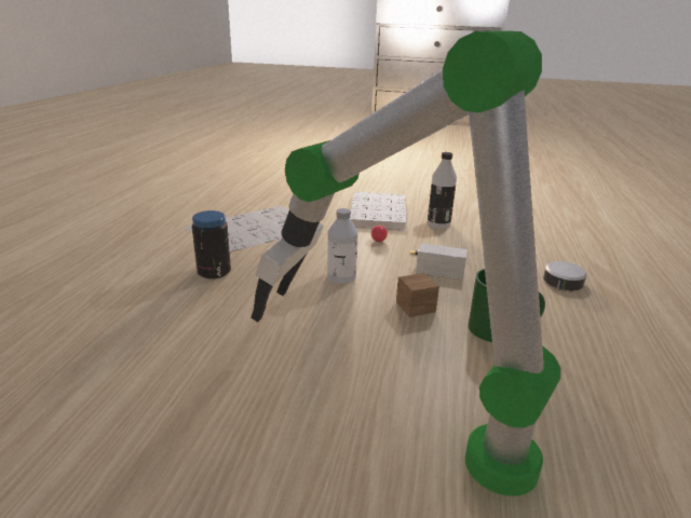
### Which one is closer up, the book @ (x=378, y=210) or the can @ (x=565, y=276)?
The can.

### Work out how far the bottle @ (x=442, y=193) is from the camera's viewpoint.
~133 cm.

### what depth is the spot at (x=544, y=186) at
~175 cm.

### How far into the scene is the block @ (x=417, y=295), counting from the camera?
~95 cm.

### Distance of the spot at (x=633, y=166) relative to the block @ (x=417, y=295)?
~154 cm.

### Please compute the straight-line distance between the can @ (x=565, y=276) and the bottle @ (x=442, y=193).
~40 cm.

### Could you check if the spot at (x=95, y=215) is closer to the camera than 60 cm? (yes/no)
No.

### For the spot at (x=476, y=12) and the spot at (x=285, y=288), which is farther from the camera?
The spot at (x=476, y=12).

